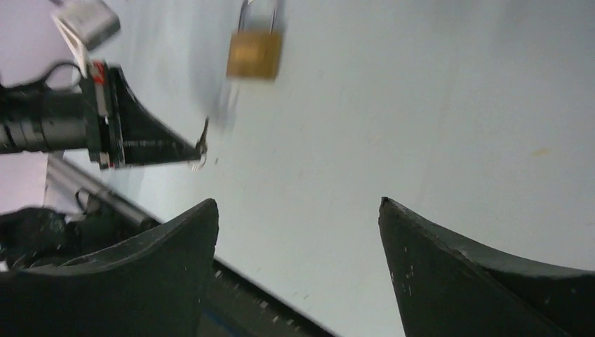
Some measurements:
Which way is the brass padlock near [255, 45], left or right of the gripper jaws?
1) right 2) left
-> 2)
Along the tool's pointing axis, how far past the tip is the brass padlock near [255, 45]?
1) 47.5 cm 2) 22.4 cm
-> 2)
